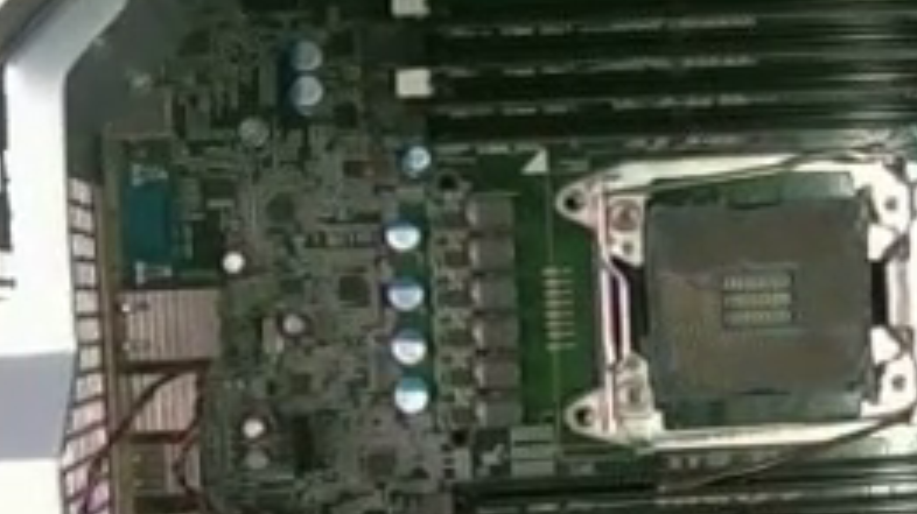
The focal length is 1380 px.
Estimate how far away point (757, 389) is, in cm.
36.0
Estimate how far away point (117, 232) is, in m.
0.340
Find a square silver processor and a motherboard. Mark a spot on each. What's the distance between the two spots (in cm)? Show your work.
Square silver processor: pixel (785, 319), depth ≈ 35.9 cm
Motherboard: pixel (722, 372), depth ≈ 36.0 cm
Difference in the image plane ≈ 2.1 cm
Depth difference = 36.0 − 35.9 = 0.1 cm
Total distance = √(difference in the image plane² + depth difference²) = √(2.1² + 0.1²) = 2.1 cm
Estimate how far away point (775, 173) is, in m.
0.359
